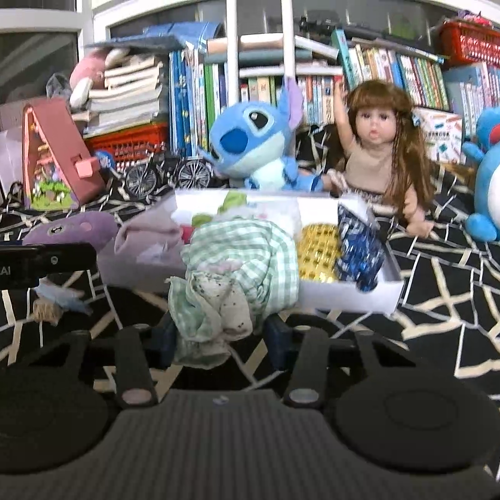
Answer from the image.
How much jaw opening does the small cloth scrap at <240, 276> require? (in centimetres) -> 6.8 centimetres
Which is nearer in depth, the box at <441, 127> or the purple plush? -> The purple plush
